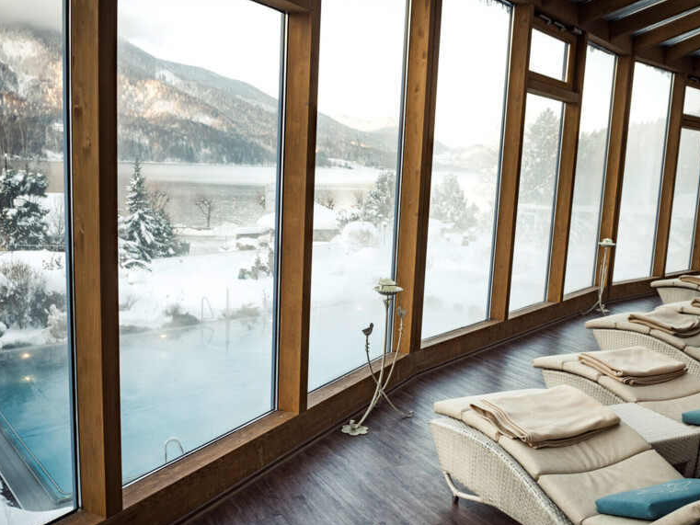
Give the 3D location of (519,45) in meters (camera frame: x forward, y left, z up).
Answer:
(5.70, -1.52, 1.96)

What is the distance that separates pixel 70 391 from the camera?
2.36 metres

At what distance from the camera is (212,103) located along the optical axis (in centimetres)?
298

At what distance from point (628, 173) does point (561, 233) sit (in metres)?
1.82

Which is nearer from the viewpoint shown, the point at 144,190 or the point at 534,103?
the point at 144,190

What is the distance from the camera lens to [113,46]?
7.28 ft

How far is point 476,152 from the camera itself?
5.52 metres

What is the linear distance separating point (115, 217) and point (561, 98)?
5.38 m

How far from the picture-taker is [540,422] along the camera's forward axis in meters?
2.85

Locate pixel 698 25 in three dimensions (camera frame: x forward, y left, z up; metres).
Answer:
(6.99, -3.78, 2.58)

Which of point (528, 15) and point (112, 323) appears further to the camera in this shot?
point (528, 15)

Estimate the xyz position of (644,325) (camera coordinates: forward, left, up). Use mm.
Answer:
(4954, -2300, -493)

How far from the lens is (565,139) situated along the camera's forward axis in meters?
6.79

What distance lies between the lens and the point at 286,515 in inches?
114

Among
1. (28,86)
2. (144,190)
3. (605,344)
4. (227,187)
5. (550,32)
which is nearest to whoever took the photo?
(28,86)

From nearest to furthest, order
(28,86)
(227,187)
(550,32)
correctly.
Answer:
(28,86)
(227,187)
(550,32)

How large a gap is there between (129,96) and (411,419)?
2662 mm

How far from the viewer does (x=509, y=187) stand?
19.3 ft

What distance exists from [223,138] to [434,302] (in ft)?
8.90

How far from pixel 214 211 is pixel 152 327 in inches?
26.2

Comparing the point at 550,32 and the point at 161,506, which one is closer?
the point at 161,506

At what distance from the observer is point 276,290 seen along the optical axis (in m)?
3.48

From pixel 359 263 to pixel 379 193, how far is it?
0.55 m
